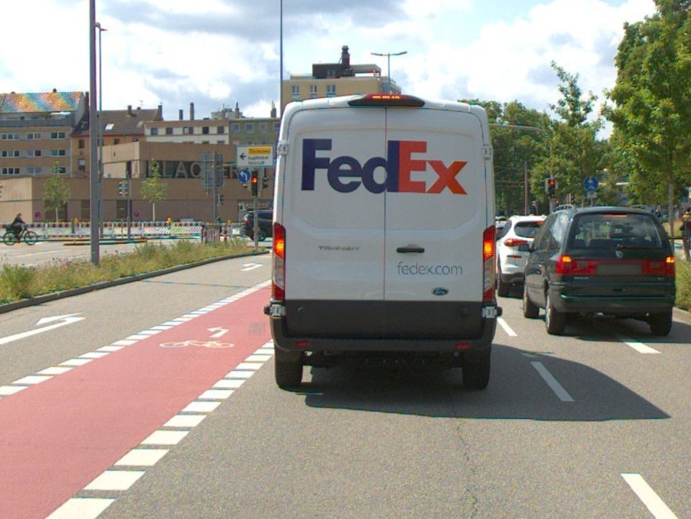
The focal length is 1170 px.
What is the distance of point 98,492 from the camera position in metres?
6.69

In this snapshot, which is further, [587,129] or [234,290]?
[587,129]

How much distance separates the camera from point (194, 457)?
25.4ft

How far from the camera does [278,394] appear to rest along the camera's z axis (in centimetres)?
1049

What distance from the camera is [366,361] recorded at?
10.8m

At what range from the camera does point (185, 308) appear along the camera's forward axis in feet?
67.3

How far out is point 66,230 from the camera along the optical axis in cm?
7984

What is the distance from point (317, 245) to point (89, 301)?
512 inches

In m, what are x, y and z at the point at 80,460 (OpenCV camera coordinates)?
(-1.69, 1.23, 7.70)

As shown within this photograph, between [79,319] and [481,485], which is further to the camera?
[79,319]

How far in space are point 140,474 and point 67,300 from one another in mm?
15520

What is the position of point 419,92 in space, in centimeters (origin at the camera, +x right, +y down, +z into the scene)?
(63, -135, 987)

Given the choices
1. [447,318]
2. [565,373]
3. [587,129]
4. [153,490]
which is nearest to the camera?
[153,490]

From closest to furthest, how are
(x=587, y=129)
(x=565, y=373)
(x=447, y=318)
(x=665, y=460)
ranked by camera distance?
(x=665, y=460), (x=447, y=318), (x=565, y=373), (x=587, y=129)

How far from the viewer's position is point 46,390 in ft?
35.1

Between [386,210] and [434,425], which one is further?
[386,210]

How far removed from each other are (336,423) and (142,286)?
18221 millimetres

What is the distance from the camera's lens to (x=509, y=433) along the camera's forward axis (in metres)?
8.55

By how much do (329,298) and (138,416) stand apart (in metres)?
1.79

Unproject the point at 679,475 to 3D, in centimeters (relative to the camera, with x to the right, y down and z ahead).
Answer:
(206, 126, 713)

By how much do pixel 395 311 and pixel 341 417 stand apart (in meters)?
1.06

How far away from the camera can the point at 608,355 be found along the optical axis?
44.7 ft

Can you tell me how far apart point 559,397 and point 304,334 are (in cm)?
236
